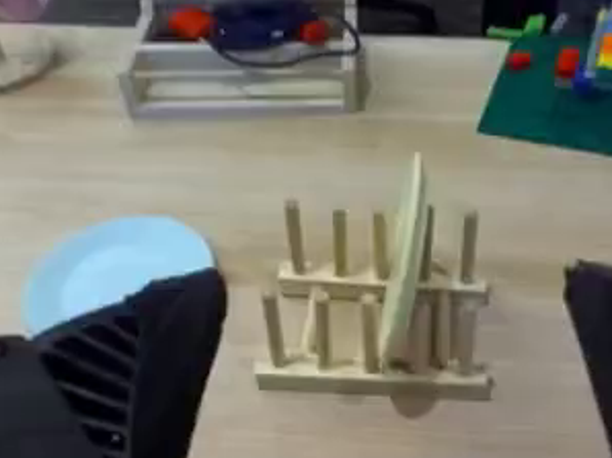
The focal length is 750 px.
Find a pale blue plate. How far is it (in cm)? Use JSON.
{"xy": [116, 265], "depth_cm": 47.8}
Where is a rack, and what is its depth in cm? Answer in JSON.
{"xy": [372, 307], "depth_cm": 45.2}
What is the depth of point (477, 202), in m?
0.526
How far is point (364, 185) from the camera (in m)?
0.540
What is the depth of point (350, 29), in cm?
61.3
